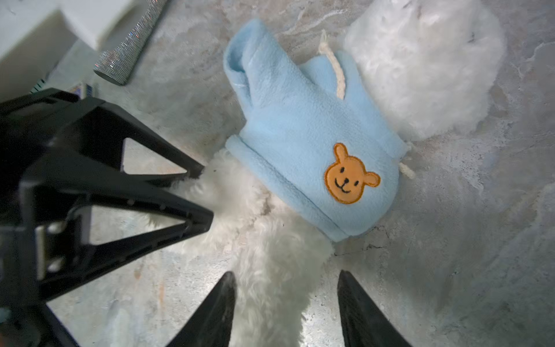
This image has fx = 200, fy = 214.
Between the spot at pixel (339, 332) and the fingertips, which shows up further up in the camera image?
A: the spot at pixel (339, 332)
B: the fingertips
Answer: B: the fingertips
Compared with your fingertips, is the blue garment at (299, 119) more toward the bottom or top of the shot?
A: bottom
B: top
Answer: B: top
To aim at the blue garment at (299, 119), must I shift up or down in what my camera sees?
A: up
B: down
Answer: A: up
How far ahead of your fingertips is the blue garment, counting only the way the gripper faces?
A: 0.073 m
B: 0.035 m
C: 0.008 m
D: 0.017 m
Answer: A: 0.073 m
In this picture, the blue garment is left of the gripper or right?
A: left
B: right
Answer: B: right
